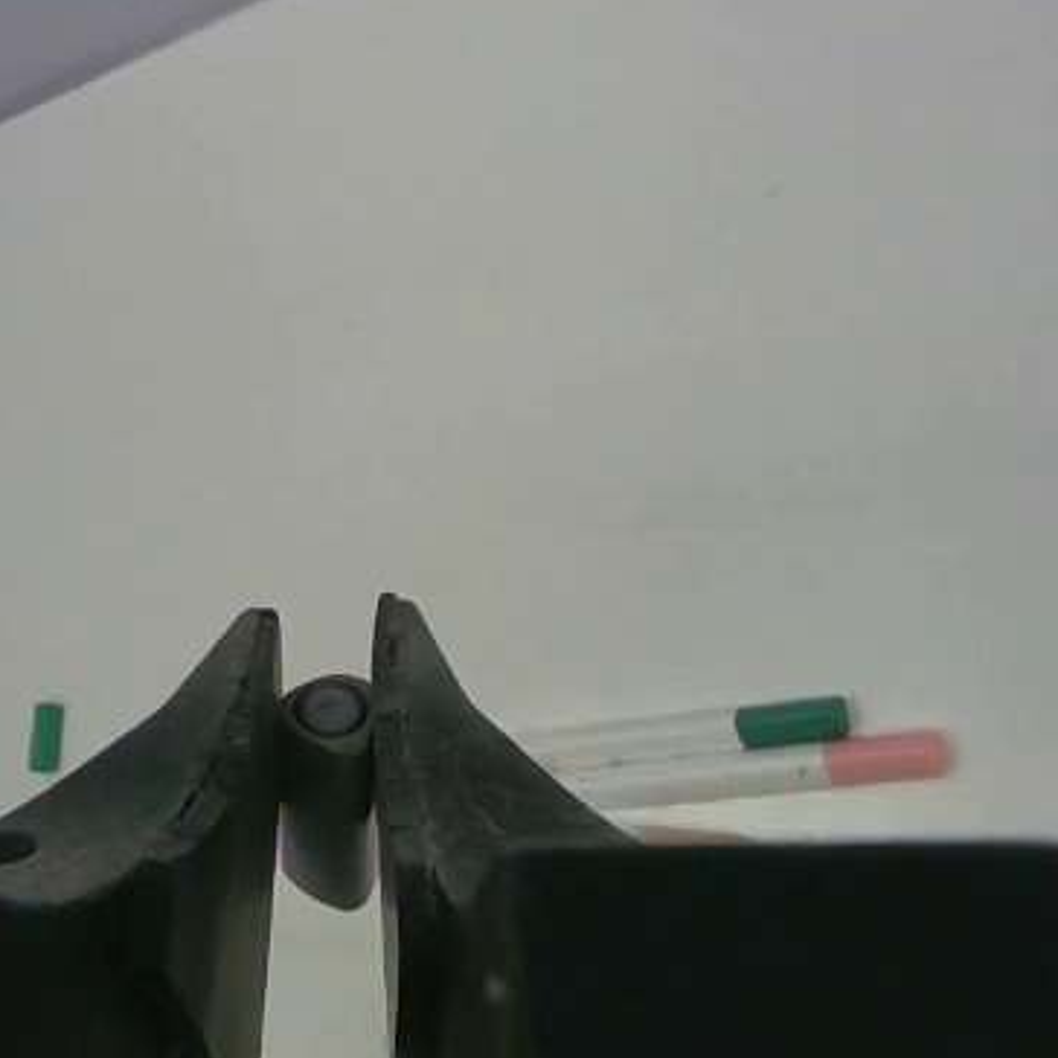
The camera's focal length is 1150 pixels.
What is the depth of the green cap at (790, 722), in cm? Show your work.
Actual size ≈ 3.1 cm
Endpoints: (736, 729), (848, 716)
Apparent size = √((848 - 736)² + (729 - 716)²) = 113 px
Depth = focal length × actual size / apparent size = 1150 × 3.1 / 113 = 31.5 cm
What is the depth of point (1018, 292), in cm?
33.7
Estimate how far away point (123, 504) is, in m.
0.55
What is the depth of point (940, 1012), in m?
0.03
